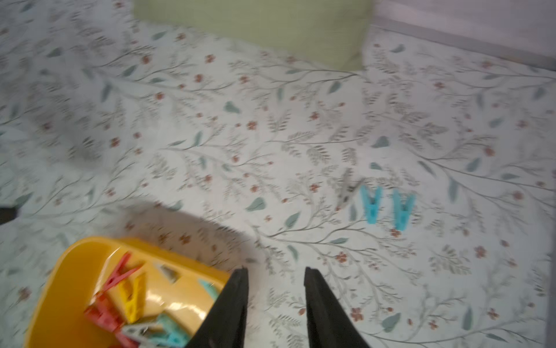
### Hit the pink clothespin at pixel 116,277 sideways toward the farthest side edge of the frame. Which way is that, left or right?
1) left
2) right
2

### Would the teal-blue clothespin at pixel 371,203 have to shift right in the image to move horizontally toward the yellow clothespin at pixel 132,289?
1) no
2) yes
1

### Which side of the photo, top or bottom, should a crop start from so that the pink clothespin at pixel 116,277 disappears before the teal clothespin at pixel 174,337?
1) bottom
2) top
2

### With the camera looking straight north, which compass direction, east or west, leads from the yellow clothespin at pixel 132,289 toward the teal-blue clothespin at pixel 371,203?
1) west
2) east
2

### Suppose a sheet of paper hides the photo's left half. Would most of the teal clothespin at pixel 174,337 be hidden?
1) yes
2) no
1

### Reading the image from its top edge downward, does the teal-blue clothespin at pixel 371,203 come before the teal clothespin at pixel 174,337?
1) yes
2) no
1

